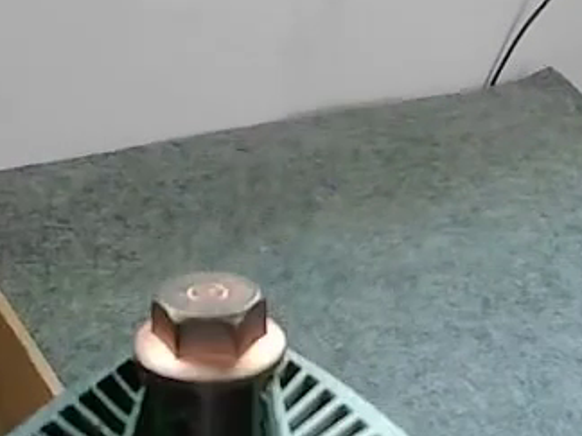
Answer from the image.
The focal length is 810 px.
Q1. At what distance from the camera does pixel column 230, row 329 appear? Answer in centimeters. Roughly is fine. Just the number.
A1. 11

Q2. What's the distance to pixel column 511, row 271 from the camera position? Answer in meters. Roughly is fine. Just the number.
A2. 0.49

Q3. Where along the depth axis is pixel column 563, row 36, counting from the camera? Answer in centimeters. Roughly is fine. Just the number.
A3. 70

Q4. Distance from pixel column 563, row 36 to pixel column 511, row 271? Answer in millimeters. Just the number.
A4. 287

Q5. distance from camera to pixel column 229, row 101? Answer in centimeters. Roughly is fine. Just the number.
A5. 53

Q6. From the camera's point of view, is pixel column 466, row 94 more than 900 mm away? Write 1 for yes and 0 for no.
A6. 0

